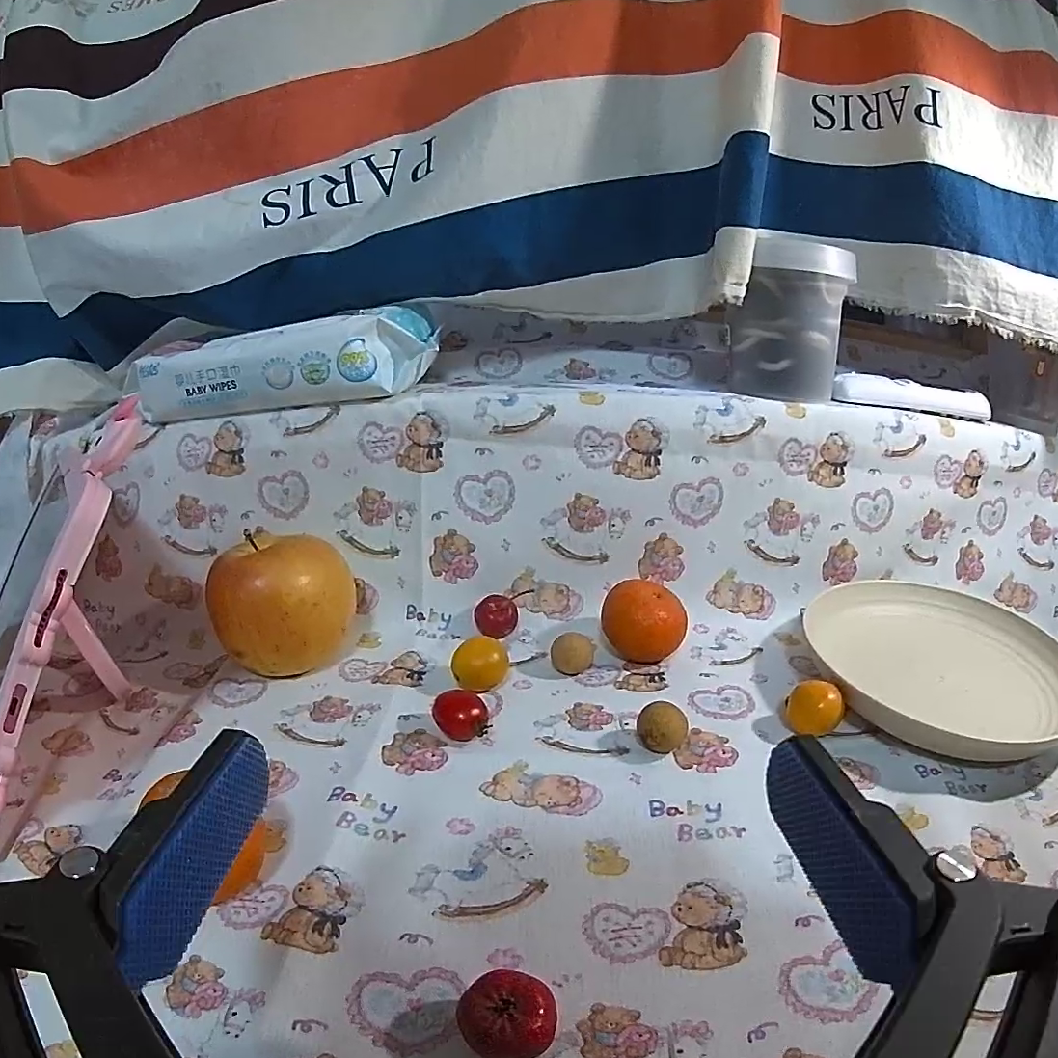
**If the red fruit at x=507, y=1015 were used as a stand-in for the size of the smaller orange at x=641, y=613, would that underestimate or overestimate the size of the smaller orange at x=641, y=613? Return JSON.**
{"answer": "underestimate"}

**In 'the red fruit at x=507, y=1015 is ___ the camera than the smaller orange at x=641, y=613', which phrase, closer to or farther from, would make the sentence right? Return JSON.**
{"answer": "closer to"}

